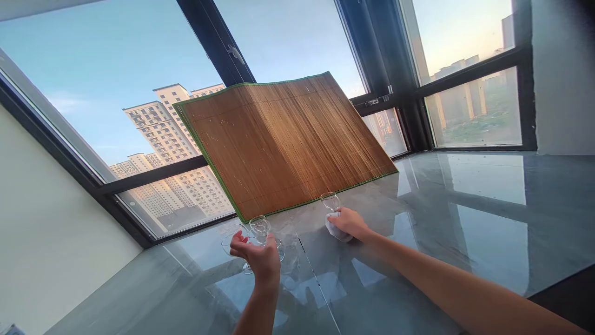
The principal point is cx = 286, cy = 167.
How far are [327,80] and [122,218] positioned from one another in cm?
150.1

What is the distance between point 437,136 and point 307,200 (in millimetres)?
932

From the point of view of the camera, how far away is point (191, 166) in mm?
781

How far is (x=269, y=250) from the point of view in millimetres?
299

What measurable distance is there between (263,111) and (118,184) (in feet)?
2.956

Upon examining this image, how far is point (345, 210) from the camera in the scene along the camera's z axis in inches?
16.70

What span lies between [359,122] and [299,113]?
0.326m

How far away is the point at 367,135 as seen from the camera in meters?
0.761

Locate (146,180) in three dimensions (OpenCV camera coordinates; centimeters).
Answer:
(-74.8, 8.9, 77.3)

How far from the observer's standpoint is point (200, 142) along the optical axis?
0.691m

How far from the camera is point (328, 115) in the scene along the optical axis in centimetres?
76.4

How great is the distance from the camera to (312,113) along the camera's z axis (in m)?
0.753

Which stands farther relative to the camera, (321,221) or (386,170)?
(386,170)

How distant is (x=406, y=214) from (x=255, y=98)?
843 millimetres

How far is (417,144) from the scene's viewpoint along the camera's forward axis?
930 mm

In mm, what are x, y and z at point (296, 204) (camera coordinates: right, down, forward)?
(51, 233, 698)

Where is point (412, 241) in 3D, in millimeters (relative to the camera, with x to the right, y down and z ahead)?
(302, 231, 343)

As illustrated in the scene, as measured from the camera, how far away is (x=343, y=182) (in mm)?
723

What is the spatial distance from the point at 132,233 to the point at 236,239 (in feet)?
2.932
